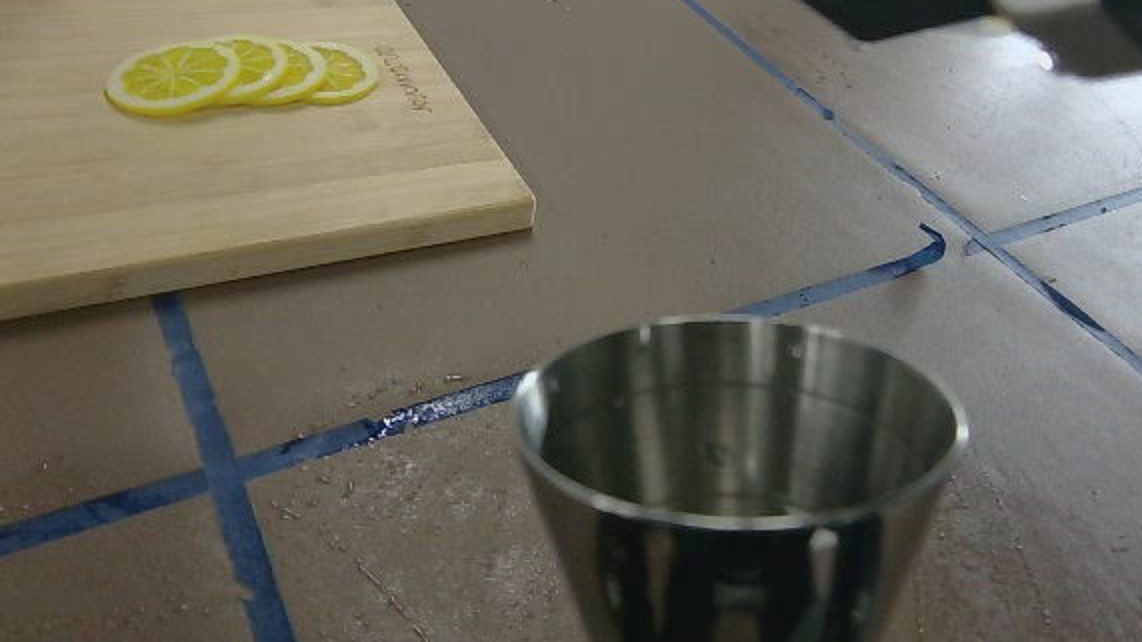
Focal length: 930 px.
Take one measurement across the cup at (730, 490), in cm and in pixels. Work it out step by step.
Physical size ≈ 4.5 cm
Endpoints: (531, 490), (943, 490)
Size in pixels = 943 - 531 = 412 px
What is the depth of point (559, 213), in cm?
45.7
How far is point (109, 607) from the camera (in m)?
0.262
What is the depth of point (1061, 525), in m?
0.359
